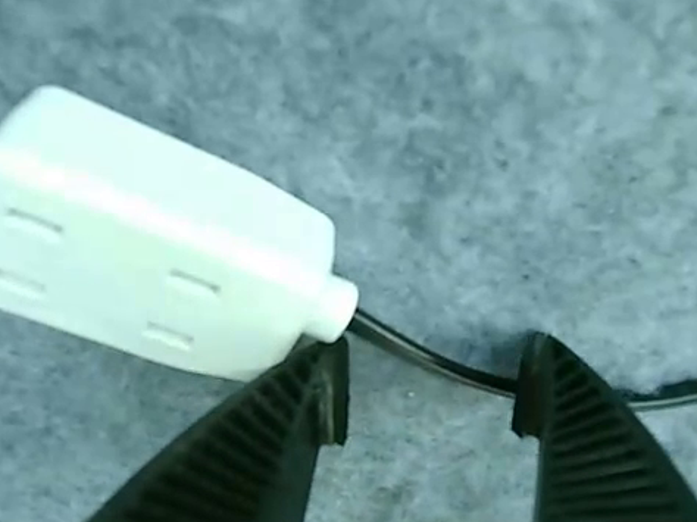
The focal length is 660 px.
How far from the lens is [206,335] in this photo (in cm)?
10.5

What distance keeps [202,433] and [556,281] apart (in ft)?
0.206

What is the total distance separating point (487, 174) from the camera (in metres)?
0.103

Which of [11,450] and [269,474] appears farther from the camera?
[11,450]

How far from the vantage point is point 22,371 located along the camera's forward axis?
0.136m

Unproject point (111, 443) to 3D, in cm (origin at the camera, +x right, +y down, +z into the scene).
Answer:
(-5.0, 3.8, 14.6)

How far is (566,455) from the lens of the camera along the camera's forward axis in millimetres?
91

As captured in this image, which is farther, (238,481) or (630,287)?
(630,287)

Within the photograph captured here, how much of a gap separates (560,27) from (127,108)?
6.5 centimetres

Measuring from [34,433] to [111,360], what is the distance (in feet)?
0.096

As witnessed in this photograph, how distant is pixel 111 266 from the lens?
0.096m

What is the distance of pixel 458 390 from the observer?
129 millimetres

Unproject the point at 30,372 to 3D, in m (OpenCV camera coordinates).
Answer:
(-0.062, 0.022, 0.136)

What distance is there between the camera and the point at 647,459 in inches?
3.50

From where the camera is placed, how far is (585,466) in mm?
89

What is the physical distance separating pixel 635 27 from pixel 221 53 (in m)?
0.059

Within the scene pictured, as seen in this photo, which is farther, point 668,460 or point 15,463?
point 15,463

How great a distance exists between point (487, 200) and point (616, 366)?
4.5 cm

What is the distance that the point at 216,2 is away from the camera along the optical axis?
92 mm

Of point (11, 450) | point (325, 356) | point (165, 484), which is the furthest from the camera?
point (11, 450)

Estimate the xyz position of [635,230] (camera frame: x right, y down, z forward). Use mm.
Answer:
(47, -5, 107)

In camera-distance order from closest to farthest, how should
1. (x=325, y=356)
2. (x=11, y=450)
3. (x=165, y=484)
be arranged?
1. (x=165, y=484)
2. (x=325, y=356)
3. (x=11, y=450)

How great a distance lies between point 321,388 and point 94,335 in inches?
1.41
